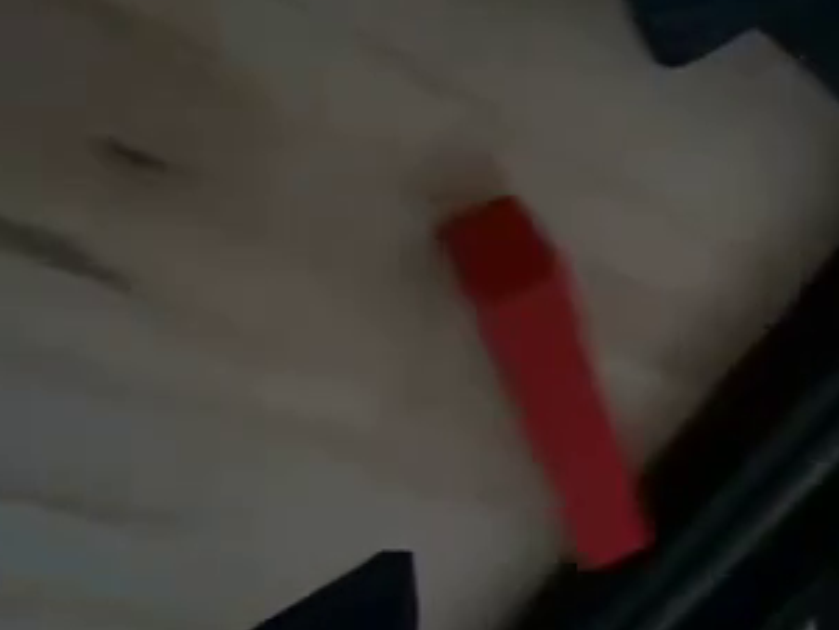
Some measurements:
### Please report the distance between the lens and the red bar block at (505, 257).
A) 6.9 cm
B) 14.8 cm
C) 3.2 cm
B

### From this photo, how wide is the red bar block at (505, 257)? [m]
0.014 m

